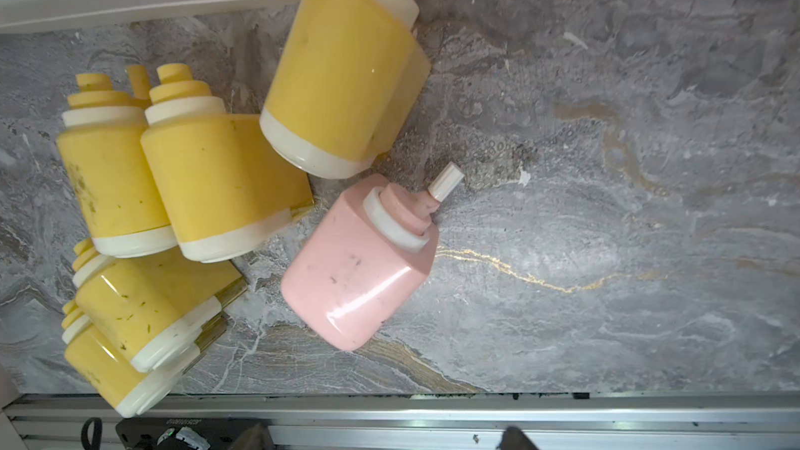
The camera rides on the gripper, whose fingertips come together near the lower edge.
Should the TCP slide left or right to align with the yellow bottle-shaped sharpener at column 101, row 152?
Relative to my fingers, the yellow bottle-shaped sharpener at column 101, row 152 is on my left.
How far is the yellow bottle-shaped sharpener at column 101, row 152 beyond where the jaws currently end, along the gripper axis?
To be level with the yellow bottle-shaped sharpener at column 101, row 152, the gripper must still advance 103 millimeters.
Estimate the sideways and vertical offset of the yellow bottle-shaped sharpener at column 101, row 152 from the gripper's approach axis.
Aligning the claw with the yellow bottle-shaped sharpener at column 101, row 152 in the tool frame takes 138 millimeters to the left and 58 millimeters up.
